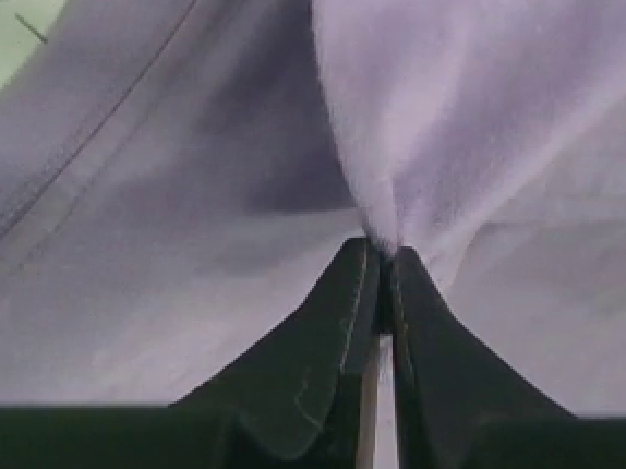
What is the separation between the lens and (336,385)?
0.276ft

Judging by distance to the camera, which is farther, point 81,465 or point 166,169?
point 166,169

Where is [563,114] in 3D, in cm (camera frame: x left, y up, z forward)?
(-6.1, 2.9, 20.2)

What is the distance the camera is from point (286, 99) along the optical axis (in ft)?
0.59

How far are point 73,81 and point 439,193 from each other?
8.3cm

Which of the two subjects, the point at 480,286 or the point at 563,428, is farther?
the point at 480,286

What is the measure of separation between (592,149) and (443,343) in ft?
0.51

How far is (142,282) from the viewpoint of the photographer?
190 mm

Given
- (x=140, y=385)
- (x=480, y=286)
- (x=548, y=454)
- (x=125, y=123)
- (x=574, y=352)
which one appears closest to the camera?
(x=548, y=454)

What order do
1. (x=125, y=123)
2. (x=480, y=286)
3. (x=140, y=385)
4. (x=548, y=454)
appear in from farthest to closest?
(x=480, y=286)
(x=140, y=385)
(x=125, y=123)
(x=548, y=454)

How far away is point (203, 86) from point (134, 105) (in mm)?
14

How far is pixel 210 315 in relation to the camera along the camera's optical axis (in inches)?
8.21

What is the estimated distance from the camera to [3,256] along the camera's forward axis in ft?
0.56

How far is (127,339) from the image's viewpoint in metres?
0.20

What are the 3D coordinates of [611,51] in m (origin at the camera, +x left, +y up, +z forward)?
(-0.073, 0.045, 0.201)

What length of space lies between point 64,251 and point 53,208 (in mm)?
10

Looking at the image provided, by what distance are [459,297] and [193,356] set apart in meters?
0.09

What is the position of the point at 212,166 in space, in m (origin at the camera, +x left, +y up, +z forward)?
(0.021, 0.014, 0.182)

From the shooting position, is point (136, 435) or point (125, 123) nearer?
point (136, 435)

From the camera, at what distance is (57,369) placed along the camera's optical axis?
0.638 feet

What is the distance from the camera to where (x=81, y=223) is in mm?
176

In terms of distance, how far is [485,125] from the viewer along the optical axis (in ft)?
0.64

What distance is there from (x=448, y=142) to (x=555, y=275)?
0.359ft
